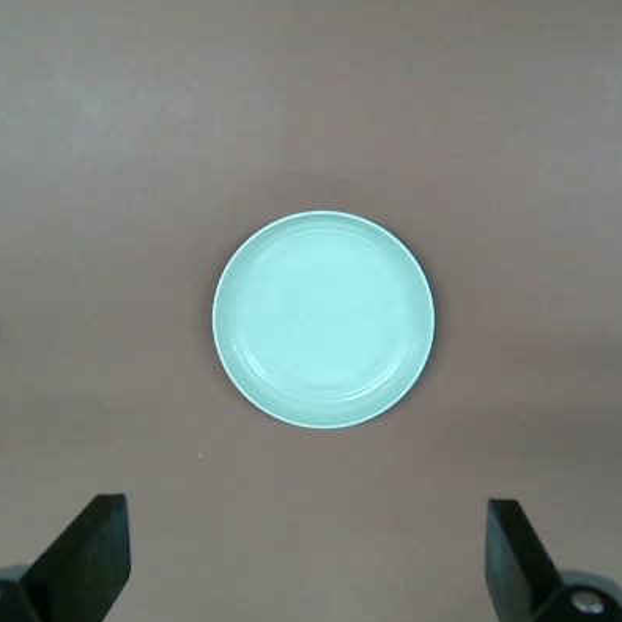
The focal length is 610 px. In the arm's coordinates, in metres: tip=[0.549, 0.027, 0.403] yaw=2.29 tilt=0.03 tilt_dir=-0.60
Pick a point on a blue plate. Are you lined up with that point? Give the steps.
Blue plate: at (323, 303)
Spot straight below the gripper: (351, 301)
Offset right in the picture ~ -0.025 m
Offset up in the picture ~ -0.002 m
Picture right, in the arm's axes = (cos(yaw), sin(yaw)) = (cos(2.29), sin(2.29)) = (-0.659, 0.752)
Picture up, in the arm's axes = (-sin(yaw), cos(yaw)) = (-0.752, -0.659)
Move = offset right * picture right + offset up * picture up = -0.025 * (-0.659, 0.752) + (-0.002) * (-0.752, -0.659) = (0.018, -0.017) m
New position = tip + move = (0.549, 0.027) + (0.018, -0.017) = (0.567, 0.010) m
Length of the move = sqrt(0.018**2 + (-0.017)**2) = 0.025 m
Lined up (within 0.02 m)? 0.025 >= 0.02, so no
